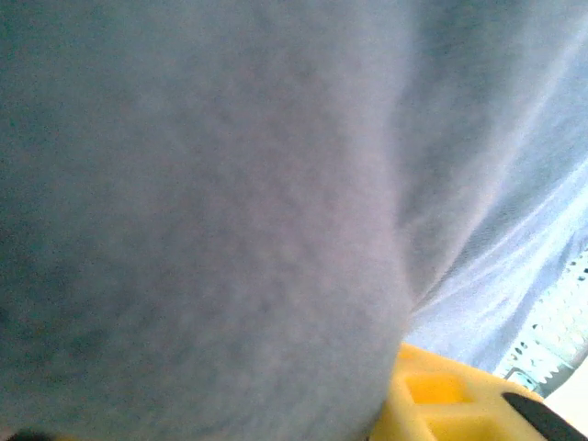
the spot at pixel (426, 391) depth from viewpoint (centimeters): 7.0
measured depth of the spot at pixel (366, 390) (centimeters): 6.4
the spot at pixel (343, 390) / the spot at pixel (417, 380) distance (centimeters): 1.9
